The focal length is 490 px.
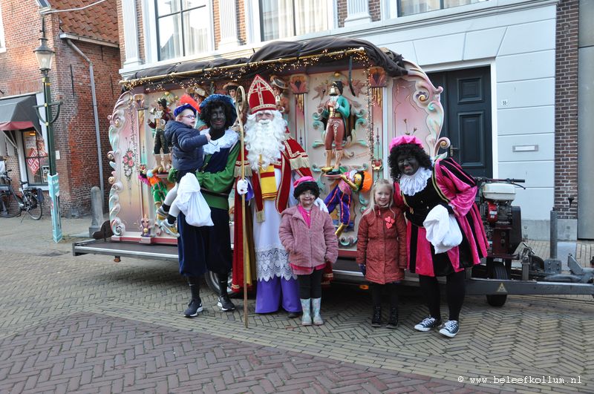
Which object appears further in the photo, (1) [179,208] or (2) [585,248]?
(2) [585,248]

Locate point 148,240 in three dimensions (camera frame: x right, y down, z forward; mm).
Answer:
(-2107, 623, 6980)

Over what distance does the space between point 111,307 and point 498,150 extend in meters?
7.13

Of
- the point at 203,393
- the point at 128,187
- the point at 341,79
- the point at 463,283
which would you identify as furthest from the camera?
the point at 128,187

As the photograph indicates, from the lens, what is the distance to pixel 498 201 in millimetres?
5211

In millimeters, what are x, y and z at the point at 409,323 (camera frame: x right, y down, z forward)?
(1125, 1269, 4906)

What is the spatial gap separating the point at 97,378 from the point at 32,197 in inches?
547

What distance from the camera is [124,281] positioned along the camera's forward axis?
7207 mm

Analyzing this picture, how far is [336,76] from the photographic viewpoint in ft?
18.2

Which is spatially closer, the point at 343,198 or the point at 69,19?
the point at 343,198

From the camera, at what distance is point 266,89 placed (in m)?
5.34

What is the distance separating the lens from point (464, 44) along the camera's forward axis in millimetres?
9273

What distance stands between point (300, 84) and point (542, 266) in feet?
11.0

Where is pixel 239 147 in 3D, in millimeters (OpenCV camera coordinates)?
(-630, -544, 5371)

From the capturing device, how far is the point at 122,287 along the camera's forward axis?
22.4 ft

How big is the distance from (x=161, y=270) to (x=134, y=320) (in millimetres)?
2616

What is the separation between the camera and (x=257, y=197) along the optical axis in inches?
209

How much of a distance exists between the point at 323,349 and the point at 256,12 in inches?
391

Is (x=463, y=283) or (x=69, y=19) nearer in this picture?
(x=463, y=283)

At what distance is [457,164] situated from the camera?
4.48 meters

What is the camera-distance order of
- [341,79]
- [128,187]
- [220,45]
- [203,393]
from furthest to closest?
[220,45] > [128,187] > [341,79] > [203,393]

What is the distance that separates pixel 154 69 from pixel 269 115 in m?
2.20

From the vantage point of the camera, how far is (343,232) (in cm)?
566
